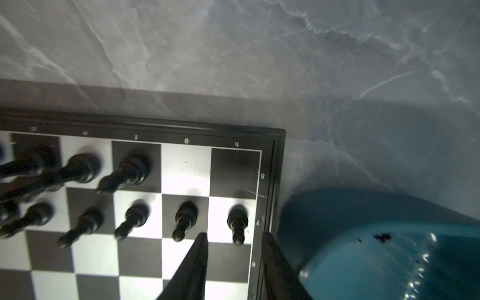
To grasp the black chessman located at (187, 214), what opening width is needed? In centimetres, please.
1.4 centimetres
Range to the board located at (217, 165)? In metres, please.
0.122 metres
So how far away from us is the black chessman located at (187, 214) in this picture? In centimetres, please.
12.2 centimetres
